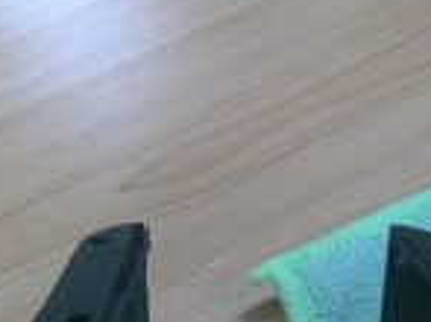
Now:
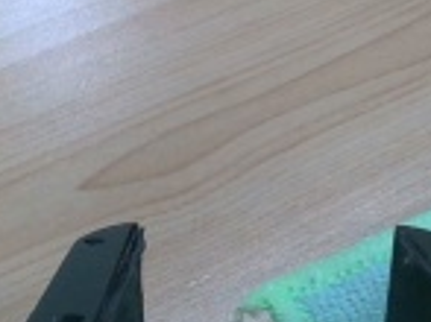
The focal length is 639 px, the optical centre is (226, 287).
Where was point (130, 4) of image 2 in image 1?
[159, 36]
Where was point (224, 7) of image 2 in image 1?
[240, 35]
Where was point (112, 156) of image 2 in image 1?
[145, 163]
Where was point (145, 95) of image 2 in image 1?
[172, 112]
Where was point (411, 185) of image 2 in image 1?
[401, 179]
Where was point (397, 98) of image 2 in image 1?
[390, 105]
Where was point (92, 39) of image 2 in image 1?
[127, 67]
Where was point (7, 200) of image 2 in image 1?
[59, 202]
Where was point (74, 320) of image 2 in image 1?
on the gripper
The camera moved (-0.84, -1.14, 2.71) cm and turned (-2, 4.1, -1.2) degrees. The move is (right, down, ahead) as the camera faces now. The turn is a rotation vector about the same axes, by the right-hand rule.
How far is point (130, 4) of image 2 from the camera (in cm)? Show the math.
In image 1: (159, 36)
Lens distortion: small
Corrected for the turn = (159, 36) rotated by (2, -4.1, 1.2) degrees = (117, 5)
Disparity in x = 117 - 130 = -13 px
Pixels from centre = 117 - 226 = -109 px
Depth = (focal length · move right - pixels from centre · move ahead) / disparity = (639 · (-0.84) - (-109) · 2.71) / (-13) = (-536.76 - (-295.39)) / (-13) = -241.37 / (-13) = 18.6 cm
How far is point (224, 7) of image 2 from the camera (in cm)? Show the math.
In image 1: (240, 35)
Lens distortion: small
Corrected for the turn = (240, 35) rotated by (2, -4.1, 1.2) degrees = (200, 9)
Disparity in x = 200 - 224 = -24 px
Pixels from centre = 200 - 226 = -26 px
Depth = (focal length · move right - pixels from centre · move ahead) / disparity = (639 · (-0.84) - (-26) · 2.71) / (-24) = (-536.76 - (-70.46)) / (-24) = -466.3 / (-24) = 19.4 cm
